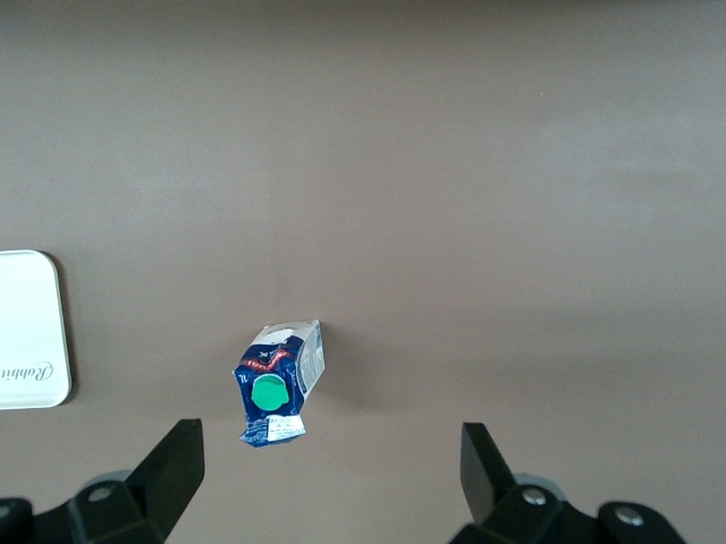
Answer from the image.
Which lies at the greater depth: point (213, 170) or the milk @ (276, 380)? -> Point (213, 170) is the more distant one.
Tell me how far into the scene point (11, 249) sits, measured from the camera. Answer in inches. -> About 23.4 inches.
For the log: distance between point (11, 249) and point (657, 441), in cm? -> Approximately 92.8 centimeters.
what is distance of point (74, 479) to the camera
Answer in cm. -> Estimated at 63.1 centimeters.
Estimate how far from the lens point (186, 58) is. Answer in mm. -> 562 millimeters from the camera.
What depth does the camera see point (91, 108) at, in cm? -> Close to 57.1 centimeters.
